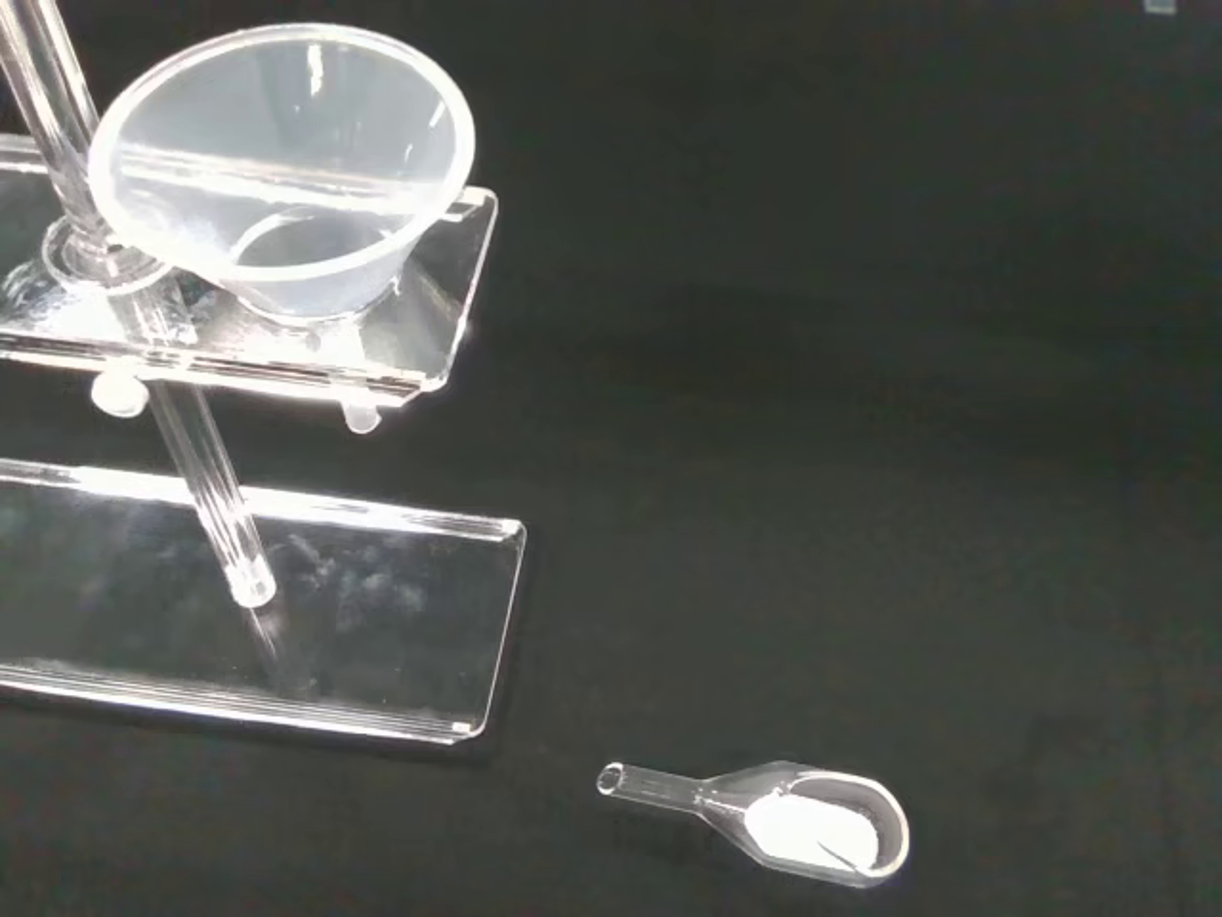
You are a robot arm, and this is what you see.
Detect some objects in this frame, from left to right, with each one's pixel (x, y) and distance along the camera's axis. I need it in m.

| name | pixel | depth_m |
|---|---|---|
| clear acrylic stand | [197, 593] | 0.459 |
| clear plastic funnel | [296, 170] | 0.320 |
| clear glass scoop | [793, 818] | 0.401 |
| white powder | [795, 828] | 0.401 |

